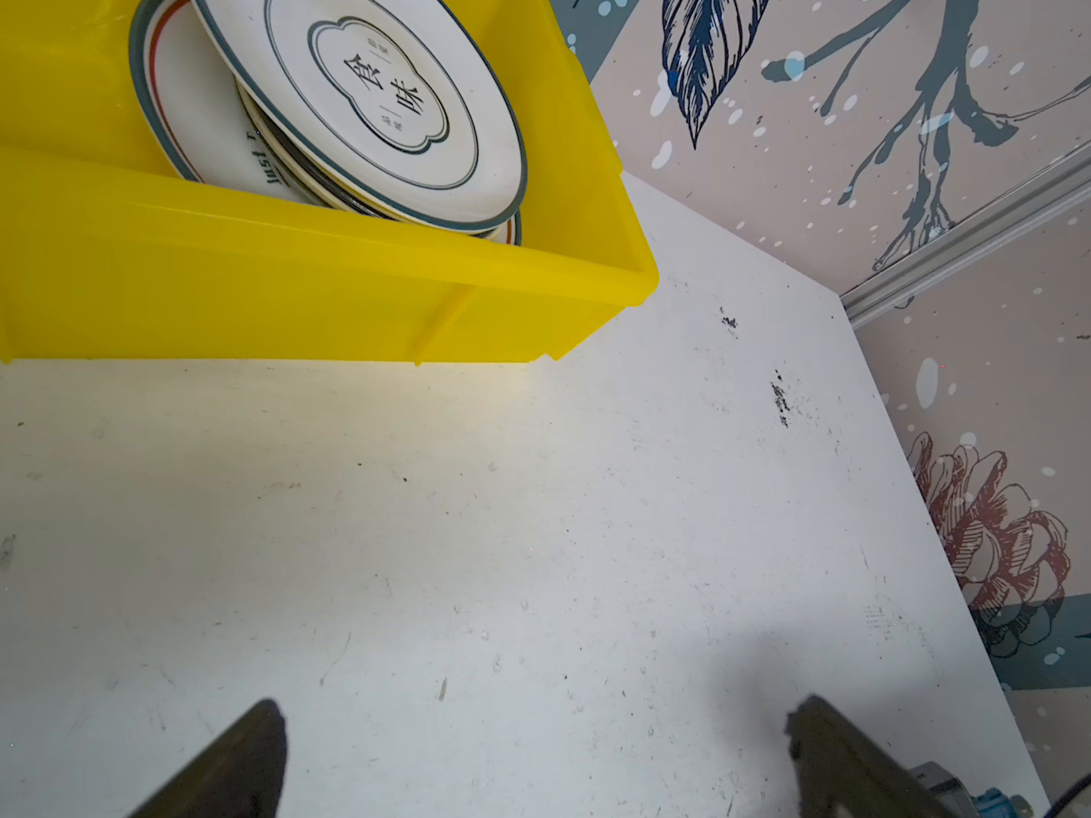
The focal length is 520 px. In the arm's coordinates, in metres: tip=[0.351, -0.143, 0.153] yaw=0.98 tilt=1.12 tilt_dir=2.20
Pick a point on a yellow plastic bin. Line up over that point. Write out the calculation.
Yellow plastic bin: pixel (11, 232)
Spot straight below the gripper: (315, 747)
Error right in the image ≈ -0.117 m
Error up in the image ≈ 0.103 m
Image right, in the arm's axes = (cos(yaw), sin(yaw)) = (cos(0.98), sin(0.98)) = (0.557, 0.830)
Image up, in the arm's axes = (-sin(yaw), cos(yaw)) = (-0.830, 0.557)
Move = error right * image right + error up * image up = -0.117 * (0.557, 0.830) + 0.103 * (-0.830, 0.557) = (-0.151, -0.040) m
Goal = tip + move = (0.351, -0.143) + (-0.151, -0.040) = (0.200, -0.183) m
Distance to move = sqrt((-0.151)^2 + (-0.040)^2) = 0.156 m
Lined up before moving (within 0.02 m)? 0.156 >= 0.02, so no
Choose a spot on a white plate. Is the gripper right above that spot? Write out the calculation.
White plate: pixel (379, 88)
Spot straight below the gripper: (315, 747)
Error right in the image ≈ -0.042 m, after correcting for the viewing angle (in raw pixels, the point is right of the landing spot)
Error up in the image ≈ 0.271 m
Image right, in the arm's axes = (cos(yaw), sin(yaw)) = (cos(0.98), sin(0.98)) = (0.557, 0.830)
Image up, in the arm's axes = (-sin(yaw), cos(yaw)) = (-0.830, 0.557)
Move = error right * image right + error up * image up = -0.042 * (0.557, 0.830) + 0.271 * (-0.830, 0.557) = (-0.248, 0.116) m
Goal = tip + move = (0.351, -0.143) + (-0.248, 0.116) = (0.103, -0.027) m
Distance to move = sqrt((-0.248)^2 + 0.116^2) = 0.274 m
Lined up (within 0.02 m)? 0.274 >= 0.02, so no
